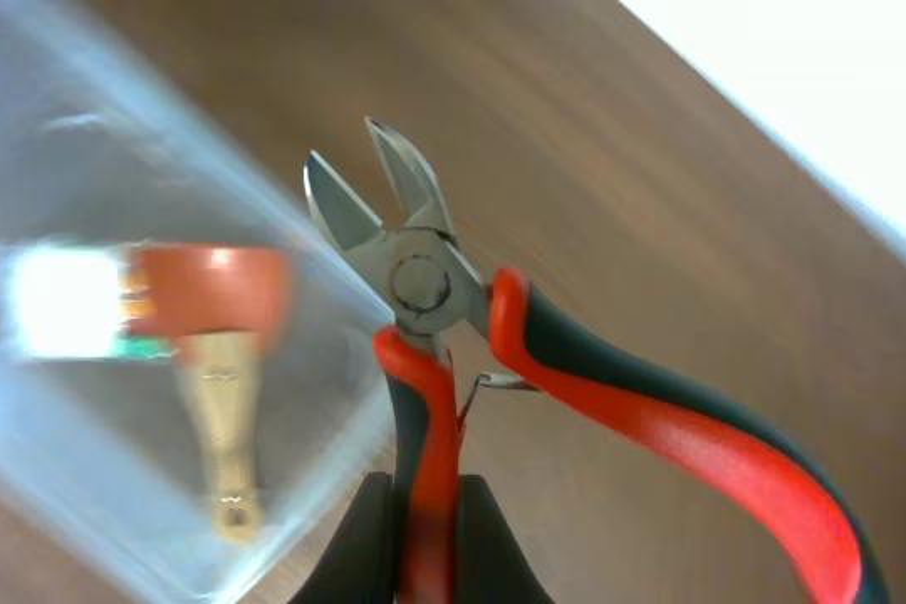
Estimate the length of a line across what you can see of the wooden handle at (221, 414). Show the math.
True size ≈ 13.4 cm
Edges: (221, 332), (223, 536)
Size in pixels = √((223 - 221)² + (536 - 332)²) = 204 px
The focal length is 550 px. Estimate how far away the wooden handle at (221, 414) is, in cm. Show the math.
Depth = focal length × true size / size in pixels = 550 × 13.4 / 204 = 36.1 cm
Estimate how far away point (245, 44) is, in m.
0.405
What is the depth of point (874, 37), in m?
0.345
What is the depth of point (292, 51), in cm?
40.9
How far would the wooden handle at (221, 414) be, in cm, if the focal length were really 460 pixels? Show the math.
Depth = focal length × true size / size in pixels = 460 × 13.4 / 204 = 30.2 cm
